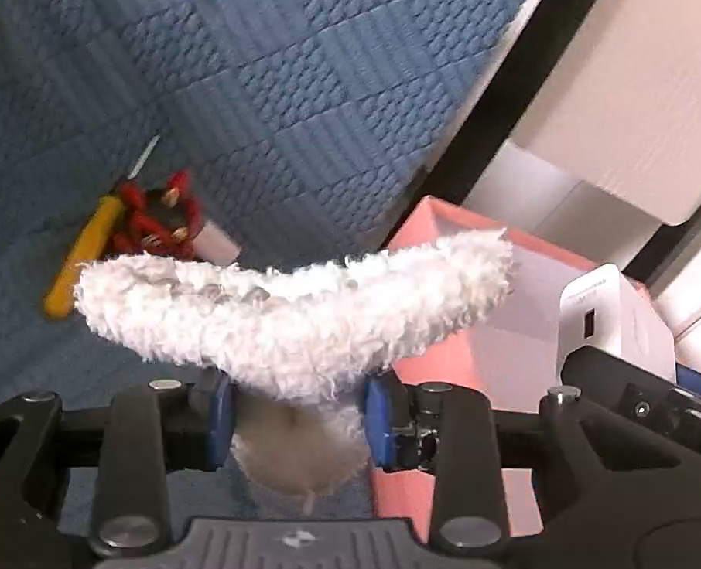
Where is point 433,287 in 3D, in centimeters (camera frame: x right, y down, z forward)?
(1.8, 0.1, 12.6)

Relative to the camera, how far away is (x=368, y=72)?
15.14 inches

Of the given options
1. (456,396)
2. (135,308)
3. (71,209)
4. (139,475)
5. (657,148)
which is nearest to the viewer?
(139,475)

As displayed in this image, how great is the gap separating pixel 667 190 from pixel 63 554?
1.983 ft

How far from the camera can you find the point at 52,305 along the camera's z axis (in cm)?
34.4

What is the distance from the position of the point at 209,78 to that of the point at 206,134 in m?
0.044

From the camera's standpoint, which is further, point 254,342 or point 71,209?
point 71,209

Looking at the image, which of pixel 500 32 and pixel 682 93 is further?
pixel 682 93

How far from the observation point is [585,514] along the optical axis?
0.065m

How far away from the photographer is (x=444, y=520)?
6.8cm

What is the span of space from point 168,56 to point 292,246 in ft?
0.612

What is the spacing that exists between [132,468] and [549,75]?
427 millimetres

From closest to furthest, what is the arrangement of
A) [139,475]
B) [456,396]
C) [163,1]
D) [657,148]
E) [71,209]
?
[139,475] < [456,396] < [163,1] < [71,209] < [657,148]

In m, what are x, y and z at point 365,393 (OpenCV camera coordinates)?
(0.003, 0.024, 0.127)

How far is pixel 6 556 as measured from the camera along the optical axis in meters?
0.052

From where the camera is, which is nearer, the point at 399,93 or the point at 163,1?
the point at 163,1

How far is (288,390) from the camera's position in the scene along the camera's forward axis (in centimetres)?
12.4

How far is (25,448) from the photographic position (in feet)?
0.243

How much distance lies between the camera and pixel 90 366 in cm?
34.4

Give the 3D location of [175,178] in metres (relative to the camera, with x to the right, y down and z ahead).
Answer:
(-0.116, -0.069, 0.371)

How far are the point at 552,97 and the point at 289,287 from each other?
0.375 metres

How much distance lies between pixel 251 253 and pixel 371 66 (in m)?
0.181

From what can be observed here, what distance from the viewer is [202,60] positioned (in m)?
0.359
